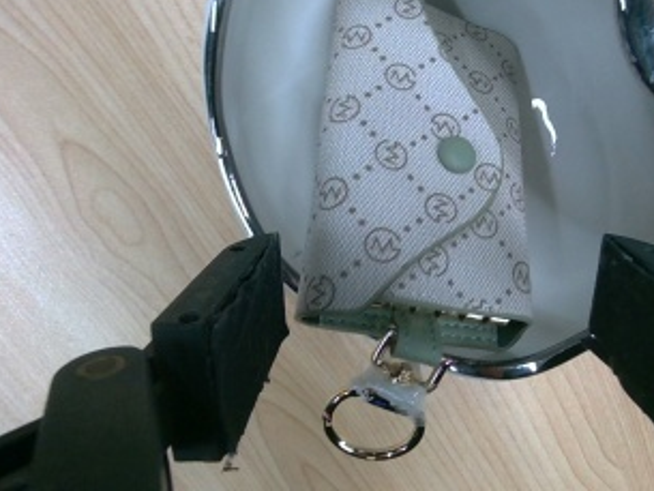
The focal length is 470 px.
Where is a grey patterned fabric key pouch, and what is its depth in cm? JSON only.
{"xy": [417, 281], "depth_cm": 11.4}
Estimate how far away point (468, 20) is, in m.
0.153
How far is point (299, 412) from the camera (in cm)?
20.5
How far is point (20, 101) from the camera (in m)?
0.163
